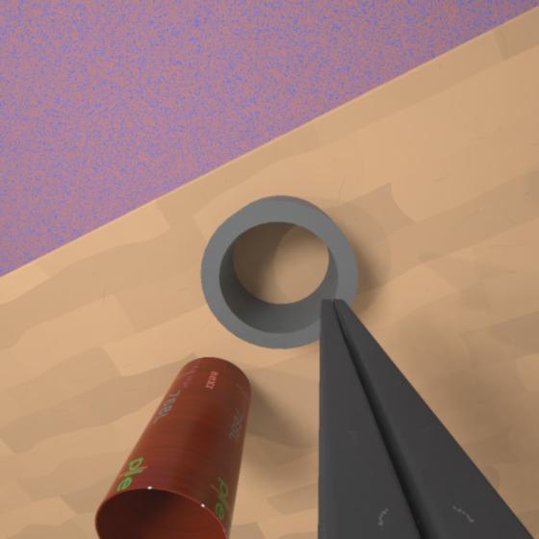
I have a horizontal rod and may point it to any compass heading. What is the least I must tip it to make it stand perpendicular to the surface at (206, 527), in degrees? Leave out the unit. 1
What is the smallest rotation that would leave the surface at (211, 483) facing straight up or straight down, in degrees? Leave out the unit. 90
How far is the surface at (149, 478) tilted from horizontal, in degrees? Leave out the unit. 90
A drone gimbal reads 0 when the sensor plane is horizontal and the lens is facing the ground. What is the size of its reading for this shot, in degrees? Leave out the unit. 19
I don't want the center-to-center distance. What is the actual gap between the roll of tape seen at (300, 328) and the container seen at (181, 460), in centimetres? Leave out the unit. 5.6
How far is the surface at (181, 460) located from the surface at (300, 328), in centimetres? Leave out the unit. 10.4
